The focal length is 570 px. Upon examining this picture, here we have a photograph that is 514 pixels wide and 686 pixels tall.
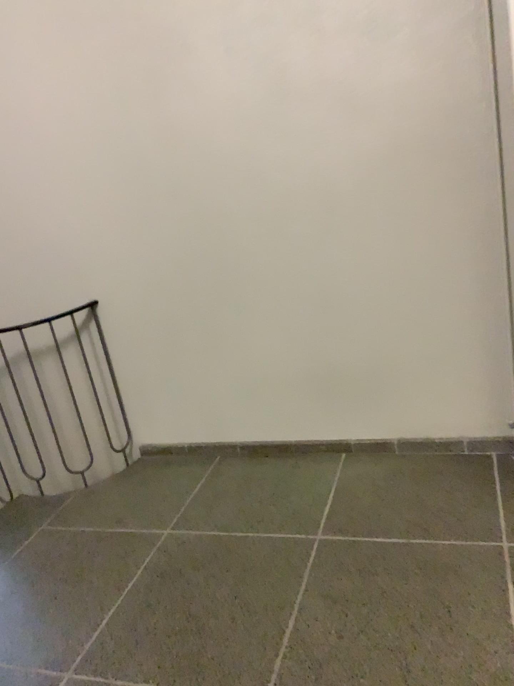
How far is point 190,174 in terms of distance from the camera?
2.61 m

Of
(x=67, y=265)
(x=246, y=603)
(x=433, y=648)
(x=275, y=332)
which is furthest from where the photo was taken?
(x=67, y=265)

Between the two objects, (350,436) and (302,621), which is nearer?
(302,621)

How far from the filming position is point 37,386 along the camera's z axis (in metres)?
2.99

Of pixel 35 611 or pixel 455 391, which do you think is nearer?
pixel 35 611

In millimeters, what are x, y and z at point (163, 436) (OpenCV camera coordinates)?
(-510, 558, 3164)

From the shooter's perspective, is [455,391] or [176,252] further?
[176,252]

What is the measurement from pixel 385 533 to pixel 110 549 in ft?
3.77

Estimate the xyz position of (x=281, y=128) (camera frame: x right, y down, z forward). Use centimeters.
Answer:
(11, -87, 241)

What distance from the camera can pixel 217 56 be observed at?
7.89 ft

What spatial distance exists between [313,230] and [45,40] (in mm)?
1510

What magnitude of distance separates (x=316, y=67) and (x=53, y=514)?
2.36m

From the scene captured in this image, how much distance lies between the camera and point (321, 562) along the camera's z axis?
2.10 metres

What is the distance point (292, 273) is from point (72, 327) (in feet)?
4.10

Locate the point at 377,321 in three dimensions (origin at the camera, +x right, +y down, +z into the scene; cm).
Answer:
(54, -6, 256)

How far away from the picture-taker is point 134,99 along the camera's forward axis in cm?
257

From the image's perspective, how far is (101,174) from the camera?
2.75 metres

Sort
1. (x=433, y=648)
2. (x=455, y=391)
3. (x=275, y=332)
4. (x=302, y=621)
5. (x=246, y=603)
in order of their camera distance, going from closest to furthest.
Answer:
(x=433, y=648) → (x=302, y=621) → (x=246, y=603) → (x=455, y=391) → (x=275, y=332)

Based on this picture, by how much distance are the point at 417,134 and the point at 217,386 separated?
151 centimetres

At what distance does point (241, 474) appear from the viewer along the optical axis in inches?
110

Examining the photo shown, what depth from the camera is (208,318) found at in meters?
2.84

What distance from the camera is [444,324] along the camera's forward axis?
2.47 m

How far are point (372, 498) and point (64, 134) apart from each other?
219 centimetres
